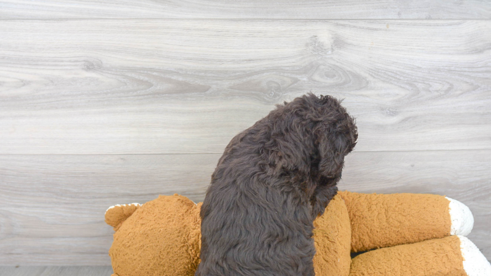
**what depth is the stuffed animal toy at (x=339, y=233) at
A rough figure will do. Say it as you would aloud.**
six hundred eighty millimetres

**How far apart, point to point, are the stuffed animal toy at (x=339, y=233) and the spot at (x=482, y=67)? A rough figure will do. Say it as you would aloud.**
three hundred thirty-six millimetres

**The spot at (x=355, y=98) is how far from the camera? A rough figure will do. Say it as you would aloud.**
seven hundred thirty-nine millimetres

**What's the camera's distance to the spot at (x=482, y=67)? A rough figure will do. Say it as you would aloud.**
seven hundred thirty-two millimetres

